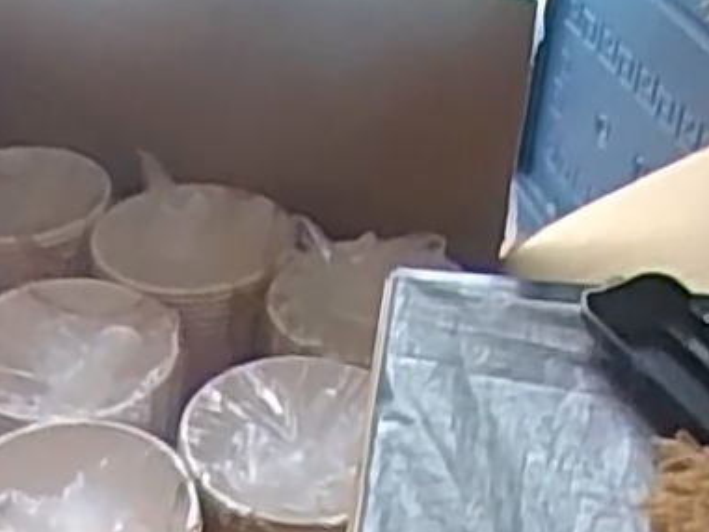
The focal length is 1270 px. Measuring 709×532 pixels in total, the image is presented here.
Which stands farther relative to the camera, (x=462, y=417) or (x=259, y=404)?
(x=259, y=404)

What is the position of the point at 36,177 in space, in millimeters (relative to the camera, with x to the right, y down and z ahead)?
(-266, -74, 1043)

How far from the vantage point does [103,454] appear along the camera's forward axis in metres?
0.816

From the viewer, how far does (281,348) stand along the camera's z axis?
919mm

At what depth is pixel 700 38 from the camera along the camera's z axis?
1550mm

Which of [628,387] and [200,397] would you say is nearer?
[628,387]

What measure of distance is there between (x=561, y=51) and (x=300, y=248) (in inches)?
34.55

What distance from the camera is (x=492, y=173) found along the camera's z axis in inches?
52.86

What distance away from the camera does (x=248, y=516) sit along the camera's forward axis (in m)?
0.783

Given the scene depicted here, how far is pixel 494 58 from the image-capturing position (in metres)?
1.105

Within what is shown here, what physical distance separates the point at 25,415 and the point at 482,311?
368 mm

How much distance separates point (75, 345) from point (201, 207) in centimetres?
17.6

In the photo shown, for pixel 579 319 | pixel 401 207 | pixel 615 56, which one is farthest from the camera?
pixel 615 56

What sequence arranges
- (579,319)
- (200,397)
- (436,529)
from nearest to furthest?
1. (436,529)
2. (579,319)
3. (200,397)

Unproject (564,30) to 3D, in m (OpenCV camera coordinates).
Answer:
(0.275, -0.310, 1.698)

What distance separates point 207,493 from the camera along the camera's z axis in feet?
2.610

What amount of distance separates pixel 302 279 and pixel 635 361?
0.389 m

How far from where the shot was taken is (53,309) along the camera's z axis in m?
0.949

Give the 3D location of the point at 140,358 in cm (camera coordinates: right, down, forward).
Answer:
(-15.0, 6.5, 88.0)

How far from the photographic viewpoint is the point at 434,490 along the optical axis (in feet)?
1.775

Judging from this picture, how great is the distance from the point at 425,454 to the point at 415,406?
2.7 cm

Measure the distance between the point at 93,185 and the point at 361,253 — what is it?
24.6 centimetres

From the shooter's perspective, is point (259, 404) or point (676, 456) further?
point (259, 404)
